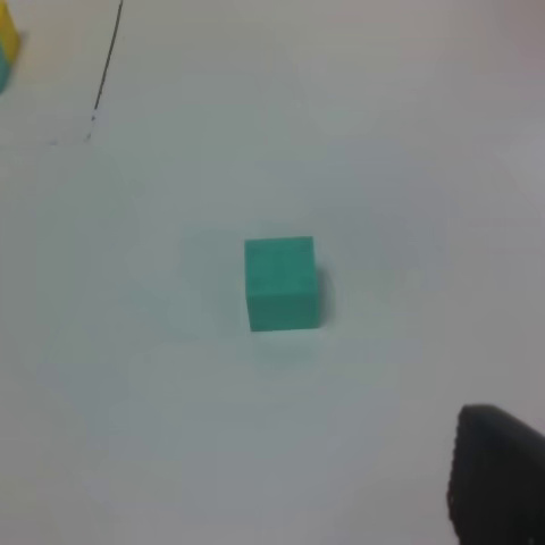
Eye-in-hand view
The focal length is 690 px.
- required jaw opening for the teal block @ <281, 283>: 4.2 cm
